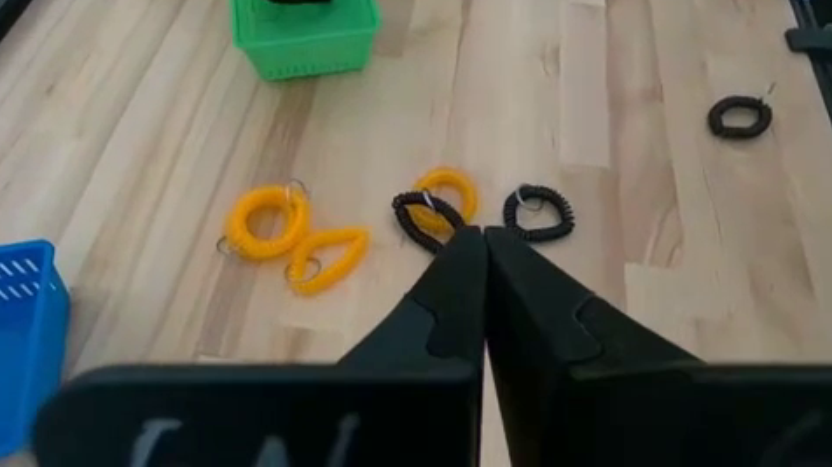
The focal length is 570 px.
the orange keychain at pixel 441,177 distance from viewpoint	42.9 cm
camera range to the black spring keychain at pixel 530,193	42.8 cm
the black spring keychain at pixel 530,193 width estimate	5.1 cm
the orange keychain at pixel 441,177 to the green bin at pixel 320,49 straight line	14.0 cm
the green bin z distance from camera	45.0 cm
